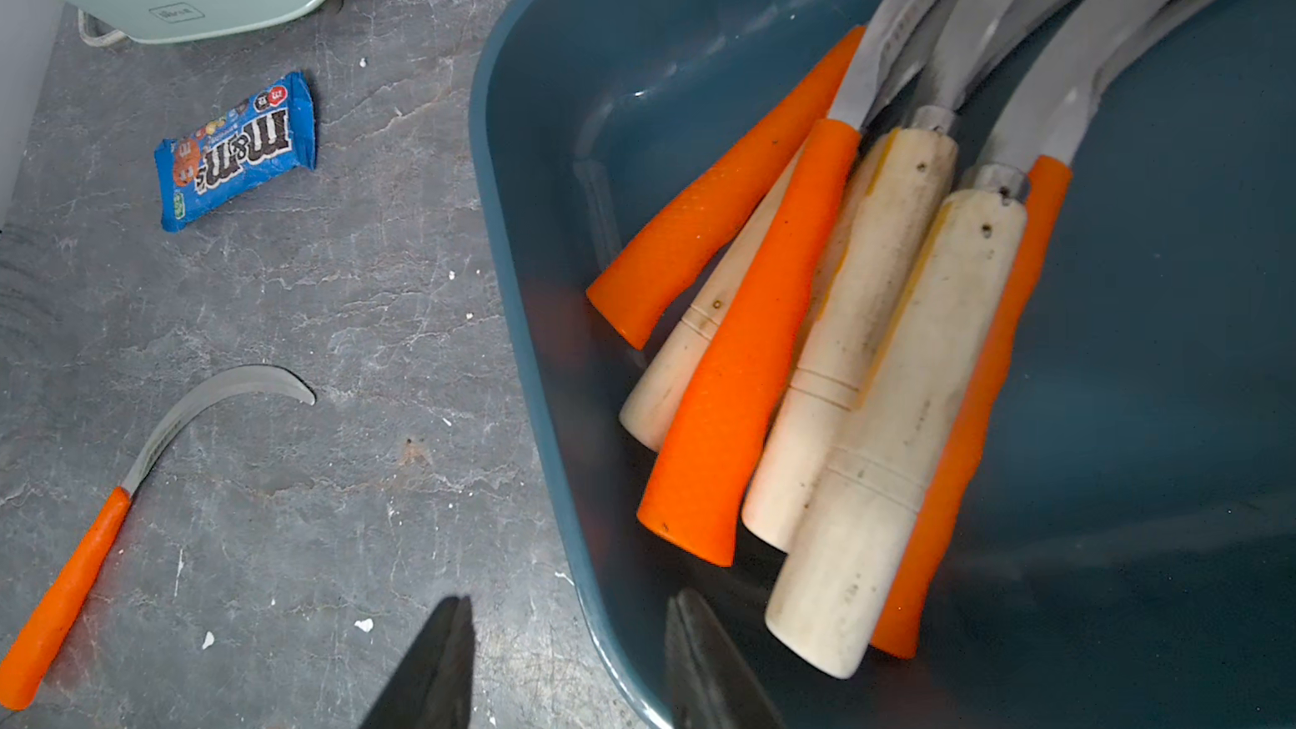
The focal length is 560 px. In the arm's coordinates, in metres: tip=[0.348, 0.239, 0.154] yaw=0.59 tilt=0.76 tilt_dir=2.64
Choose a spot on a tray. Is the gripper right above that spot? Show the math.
Tray: pixel (1214, 412)
Spot straight below the gripper: (685, 537)
Error right in the picture ≈ 0.148 m
Error up in the picture ≈ 0.037 m
Picture right, in the arm's axes = (cos(yaw), sin(yaw)) = (cos(0.59), sin(0.59)) = (0.831, 0.556)
Picture up, in the arm's axes = (-sin(yaw), cos(yaw)) = (-0.556, 0.831)
Move = error right × picture right + error up × picture up = 0.148 × (0.831, 0.556) + 0.037 × (-0.556, 0.831) = (0.102, 0.113) m
Goal = tip + move = (0.348, 0.239) + (0.102, 0.113) = (0.450, 0.352) m
Length of the move = √(0.102² + 0.113²) = 0.152 m
Lined up (within 0.02 m)? 0.152 ≥ 0.02, so no
